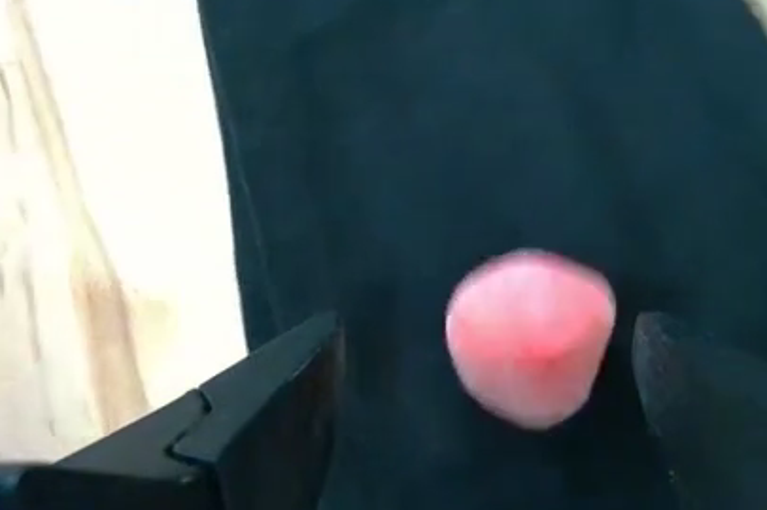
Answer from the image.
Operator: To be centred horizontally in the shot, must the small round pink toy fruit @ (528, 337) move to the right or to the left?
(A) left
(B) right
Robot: (A) left
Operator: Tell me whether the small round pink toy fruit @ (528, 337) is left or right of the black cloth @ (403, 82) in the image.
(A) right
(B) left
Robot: (A) right
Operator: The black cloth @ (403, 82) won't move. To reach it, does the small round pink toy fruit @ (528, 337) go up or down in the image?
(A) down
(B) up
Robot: (B) up
